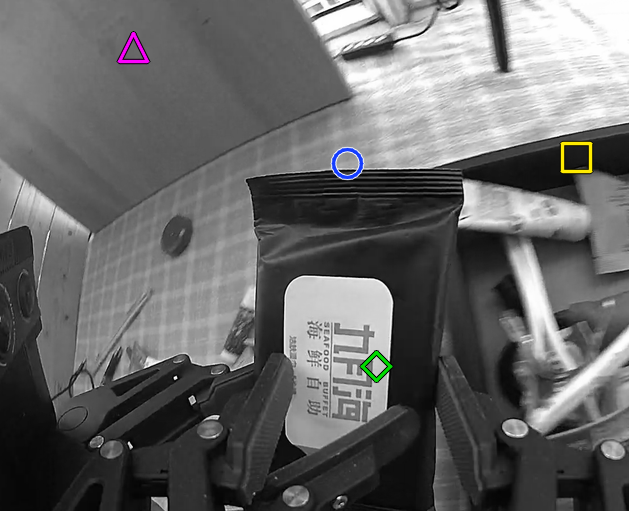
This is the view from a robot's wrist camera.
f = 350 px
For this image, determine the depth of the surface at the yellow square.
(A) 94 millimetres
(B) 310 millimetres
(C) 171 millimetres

(C) 171 millimetres

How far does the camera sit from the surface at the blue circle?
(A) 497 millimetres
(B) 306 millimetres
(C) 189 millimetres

(B) 306 millimetres

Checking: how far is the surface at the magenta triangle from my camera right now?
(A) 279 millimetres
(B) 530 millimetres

(A) 279 millimetres

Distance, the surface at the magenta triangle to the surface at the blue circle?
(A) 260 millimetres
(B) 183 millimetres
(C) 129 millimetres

(A) 260 millimetres

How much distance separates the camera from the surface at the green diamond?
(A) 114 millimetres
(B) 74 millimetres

(A) 114 millimetres

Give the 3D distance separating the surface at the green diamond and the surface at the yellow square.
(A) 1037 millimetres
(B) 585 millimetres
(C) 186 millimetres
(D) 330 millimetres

(C) 186 millimetres

